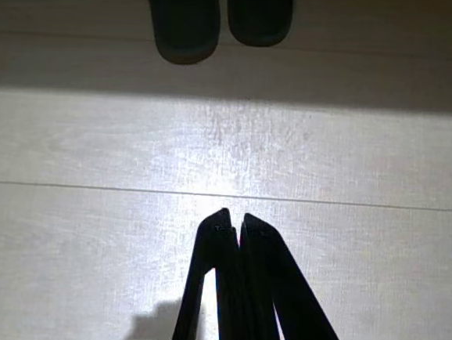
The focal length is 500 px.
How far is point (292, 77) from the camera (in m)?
0.63
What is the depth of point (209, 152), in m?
0.62
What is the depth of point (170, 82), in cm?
63.2
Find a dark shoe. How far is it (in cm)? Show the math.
Location: (181, 20)
Edges: (152, 13), (219, 12)
Apparent span = sqrt((219 - 152)^2 + (13 - 12)^2) = 67 px
Actual span: about 8.4 cm
Depth = focal length * actual span / apparent span = 500 * 8.4 / 67 = 62.7 cm
